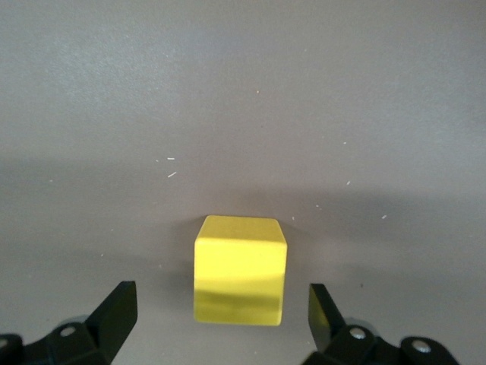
Query: block visible?
Result: Yes
